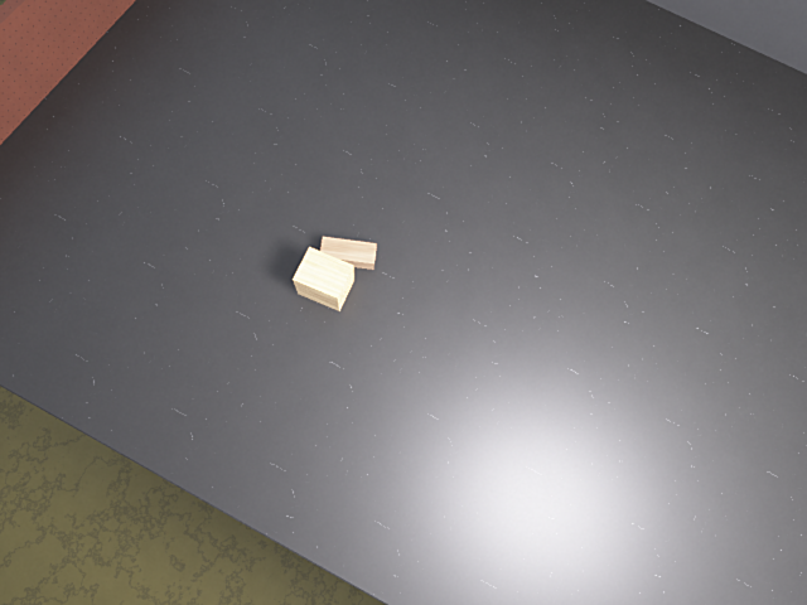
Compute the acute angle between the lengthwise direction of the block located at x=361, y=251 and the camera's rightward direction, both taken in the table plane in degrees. ~6 degrees.
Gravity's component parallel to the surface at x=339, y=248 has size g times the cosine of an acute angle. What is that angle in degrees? ~90 degrees.
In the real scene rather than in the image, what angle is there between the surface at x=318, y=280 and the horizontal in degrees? ~1 degree.
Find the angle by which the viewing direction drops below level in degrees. ~72 degrees.
